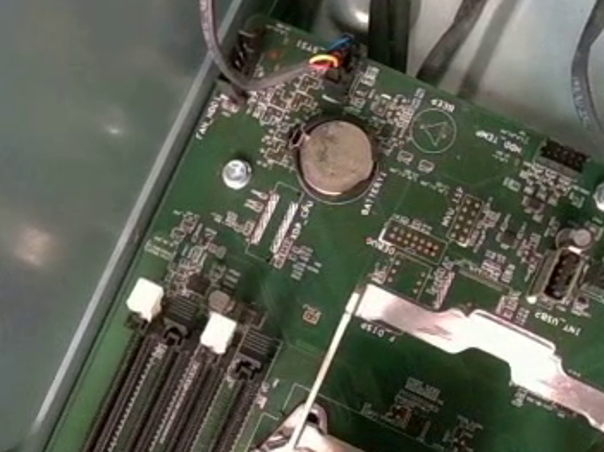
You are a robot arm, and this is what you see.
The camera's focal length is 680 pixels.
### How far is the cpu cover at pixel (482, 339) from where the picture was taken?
176 millimeters.

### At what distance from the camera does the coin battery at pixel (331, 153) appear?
184 millimeters.

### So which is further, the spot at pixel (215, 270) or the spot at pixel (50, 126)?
The spot at pixel (215, 270).

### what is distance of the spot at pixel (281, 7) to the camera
214 millimeters.

